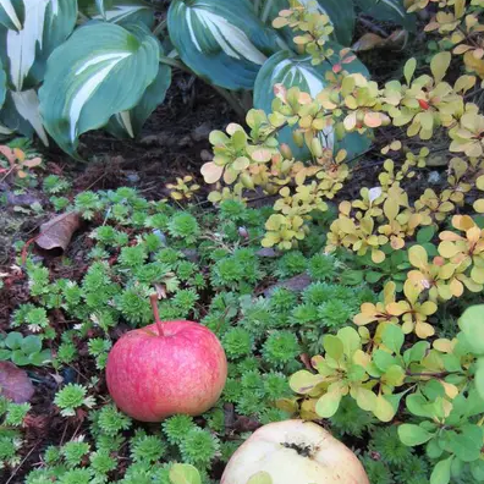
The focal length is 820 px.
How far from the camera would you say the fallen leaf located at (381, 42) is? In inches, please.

28.4 in.

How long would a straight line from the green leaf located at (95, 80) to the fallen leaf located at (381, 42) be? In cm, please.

26.0 cm.

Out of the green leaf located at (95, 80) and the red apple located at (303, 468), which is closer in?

The red apple.

